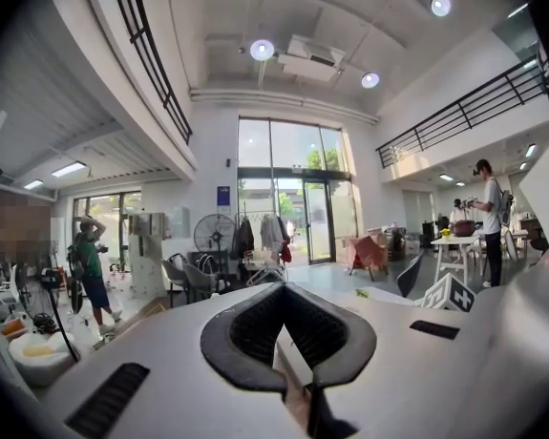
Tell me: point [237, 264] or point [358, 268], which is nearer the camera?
Point [358, 268] is the nearer one.
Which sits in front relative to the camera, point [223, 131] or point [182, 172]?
The closer one is point [182, 172].
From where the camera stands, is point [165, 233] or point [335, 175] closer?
The closer one is point [165, 233].
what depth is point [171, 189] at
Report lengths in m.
About 3.19 m.
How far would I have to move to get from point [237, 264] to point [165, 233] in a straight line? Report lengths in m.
Best guess: 1.78 m.
